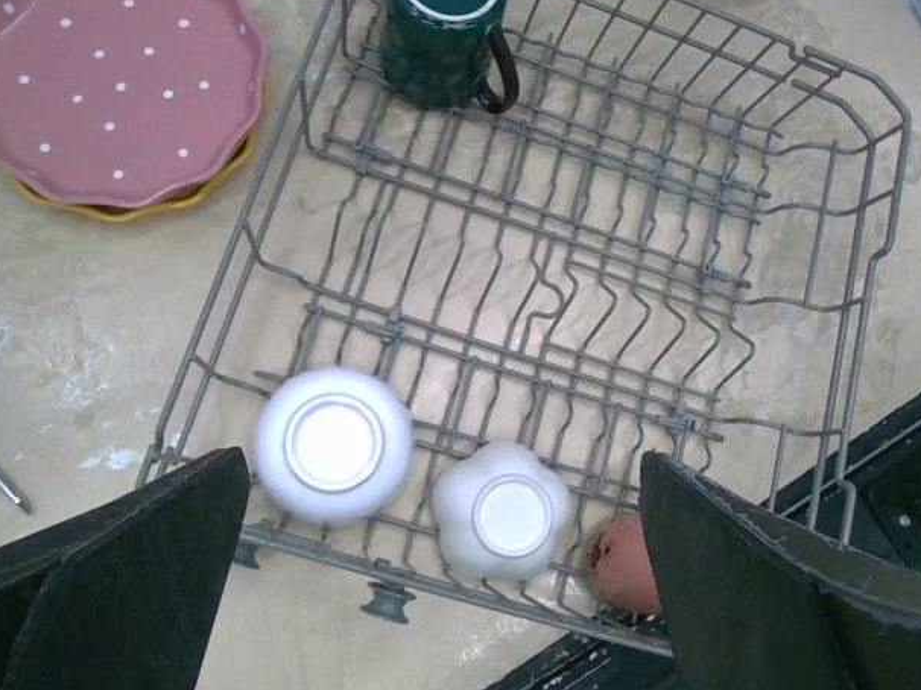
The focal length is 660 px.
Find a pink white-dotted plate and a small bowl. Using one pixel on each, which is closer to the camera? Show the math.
Pink white-dotted plate: pixel (108, 70), depth: about 44.7 cm
Small bowl: pixel (333, 435), depth: about 40.4 cm
Comparison: 40.4 < 44.7
Answer: small bowl
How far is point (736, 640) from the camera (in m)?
0.09
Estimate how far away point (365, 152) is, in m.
0.50
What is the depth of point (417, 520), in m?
0.46
